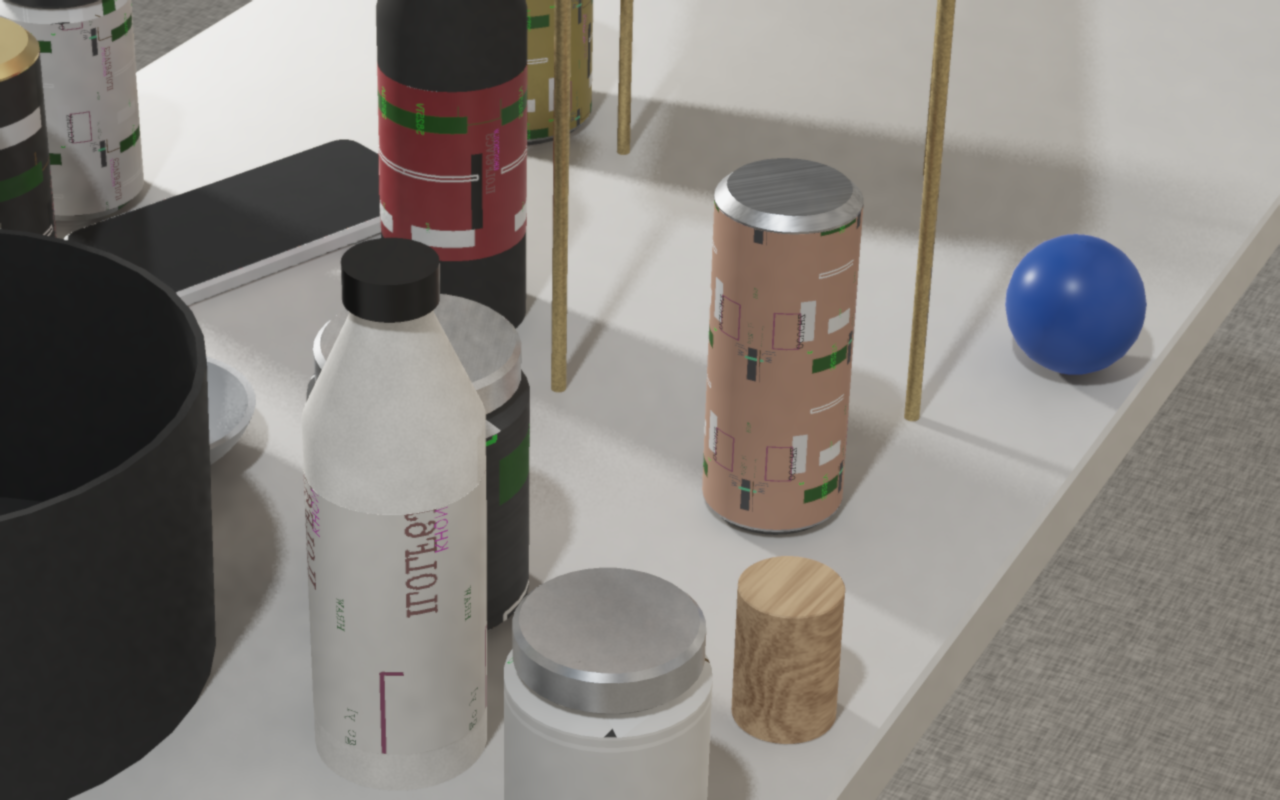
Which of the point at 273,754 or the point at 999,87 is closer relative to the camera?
the point at 273,754

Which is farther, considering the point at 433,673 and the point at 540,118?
the point at 540,118

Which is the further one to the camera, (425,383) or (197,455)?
(197,455)

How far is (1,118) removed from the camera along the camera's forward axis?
1.143 metres

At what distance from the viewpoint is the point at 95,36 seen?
1240 mm

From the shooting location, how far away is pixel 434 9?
112.8 cm

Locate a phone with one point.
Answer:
(250, 221)

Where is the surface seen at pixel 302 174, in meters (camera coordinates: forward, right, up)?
(1.312, -0.151, 0.101)

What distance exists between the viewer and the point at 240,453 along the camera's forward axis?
1128 millimetres

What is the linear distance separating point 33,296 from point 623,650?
0.301 metres

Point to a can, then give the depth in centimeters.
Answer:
(780, 344), 104.2 centimeters

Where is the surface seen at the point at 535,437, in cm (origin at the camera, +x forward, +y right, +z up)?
(114.3, -4.1, -1.5)

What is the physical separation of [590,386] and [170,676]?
268 millimetres

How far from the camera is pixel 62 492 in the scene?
1.084 m

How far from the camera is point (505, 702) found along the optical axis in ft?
2.899

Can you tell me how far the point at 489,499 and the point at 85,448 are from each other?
0.556ft

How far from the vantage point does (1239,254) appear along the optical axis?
1.289m

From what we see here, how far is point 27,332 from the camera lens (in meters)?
1.053

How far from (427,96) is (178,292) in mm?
151
